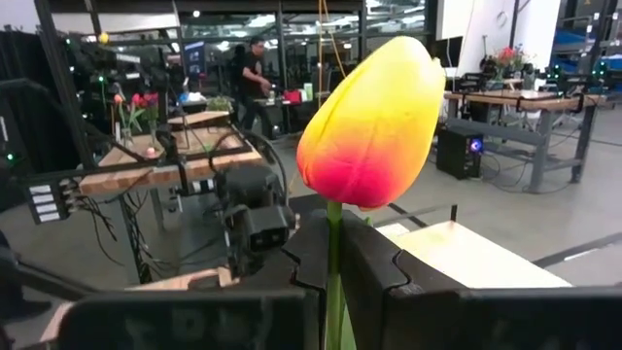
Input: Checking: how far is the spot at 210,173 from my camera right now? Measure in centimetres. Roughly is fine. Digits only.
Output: 139
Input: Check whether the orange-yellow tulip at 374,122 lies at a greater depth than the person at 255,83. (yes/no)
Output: no
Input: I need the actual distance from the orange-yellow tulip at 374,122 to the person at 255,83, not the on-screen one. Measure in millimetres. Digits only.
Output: 4231
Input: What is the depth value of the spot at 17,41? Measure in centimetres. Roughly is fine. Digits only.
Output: 293
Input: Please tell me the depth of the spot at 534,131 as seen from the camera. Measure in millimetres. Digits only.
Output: 2714
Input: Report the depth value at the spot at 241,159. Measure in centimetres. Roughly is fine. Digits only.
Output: 144
